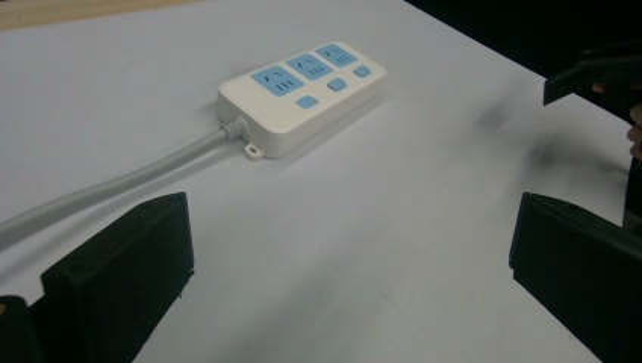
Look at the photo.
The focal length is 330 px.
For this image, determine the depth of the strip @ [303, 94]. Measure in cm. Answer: 27.1
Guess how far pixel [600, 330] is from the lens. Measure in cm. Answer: 6.6
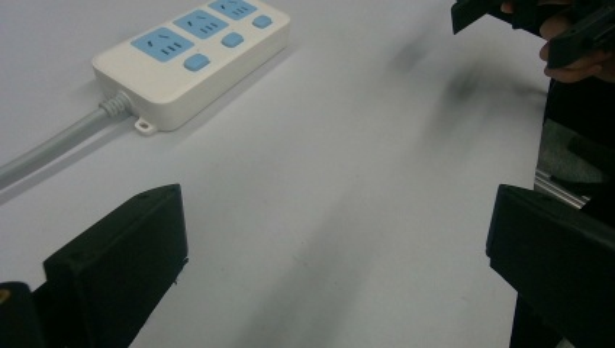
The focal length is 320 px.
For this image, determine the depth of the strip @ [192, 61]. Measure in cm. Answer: 23.0
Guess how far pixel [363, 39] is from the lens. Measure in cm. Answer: 35.4
